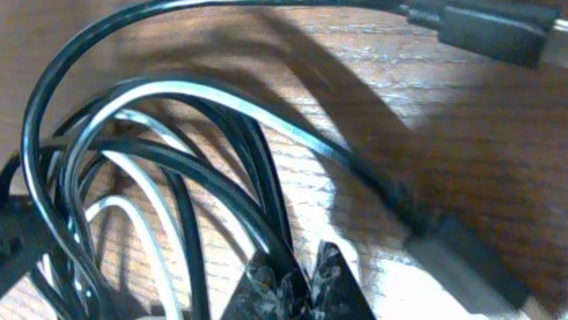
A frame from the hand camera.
Quick one: depth of the surface at (x=322, y=200)? Tell me briefly.
Answer: Close to 109 millimetres.
Estimate depth: the surface at (x=327, y=153). Tell me briefly.
Answer: The depth is 99 millimetres.
depth of the surface at (x=248, y=2)
Tell me briefly.
Answer: Roughly 105 millimetres.
How far is the surface at (x=486, y=84) from me, looking through this camera? Tell me briefly.
Answer: 83 millimetres, roughly.
At what distance from the camera does the surface at (x=333, y=99) appear? Tell me briefly.
Answer: Depth: 101 millimetres.
Give me the depth of the surface at (x=66, y=211). Tell me briefly.
Answer: Close to 147 millimetres.
Give me the depth of the surface at (x=383, y=119). Tell me briefly.
Answer: Around 95 millimetres.
